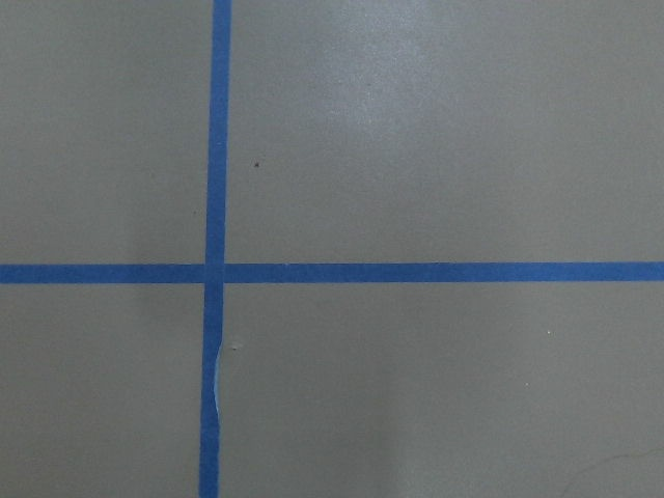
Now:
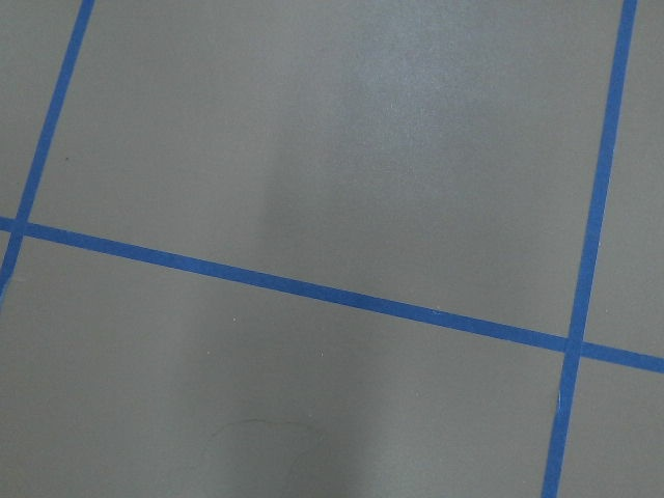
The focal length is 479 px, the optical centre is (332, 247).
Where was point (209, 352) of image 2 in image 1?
[522, 380]
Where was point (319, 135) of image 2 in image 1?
[585, 68]
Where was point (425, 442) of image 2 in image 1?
out of view
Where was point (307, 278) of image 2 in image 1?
[623, 255]
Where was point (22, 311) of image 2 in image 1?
[250, 387]
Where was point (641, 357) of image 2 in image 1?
out of view
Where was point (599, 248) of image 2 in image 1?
out of view
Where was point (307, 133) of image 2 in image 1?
[570, 68]
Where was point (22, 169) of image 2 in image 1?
[195, 194]
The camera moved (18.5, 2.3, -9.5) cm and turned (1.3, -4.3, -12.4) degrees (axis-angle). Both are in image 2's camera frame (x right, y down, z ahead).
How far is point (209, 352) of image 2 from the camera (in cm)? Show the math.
In image 1: (522, 380)
Lens distortion: small
Without the rotation = (522, 380) rotated by (-1.3, 4.3, 12.4) degrees = (530, 439)
Disparity in x = 530 − 209 = 321 px
Pixels from centre = 530 − 332 = 198 px
Depth = (focal length × move right − pixels from centre × move ahead) ÷ disparity = (479 × 18.5 − 198 × (-9.5)) ÷ 321 = (8861.5 − (-1881)) ÷ 321 = 10742.5 ÷ 321 = 33.5 cm
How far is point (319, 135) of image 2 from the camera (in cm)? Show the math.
In image 1: (585, 68)
Lens distortion: small
Without the rotation = (585, 68) rotated by (-1.3, 4.3, 12.4) degrees = (664, 137)
Disparity in x = 664 − 319 = 345 px
Pixels from centre = 664 − 332 = 332 px
Depth = (focal length × move right − pixels from centre × move ahead) ÷ disparity = (479 × 18.5 − 332 × (-9.5)) ÷ 345 = (8861.5 − (-3154)) ÷ 345 = 12015.5 ÷ 345 = 34.8 cm
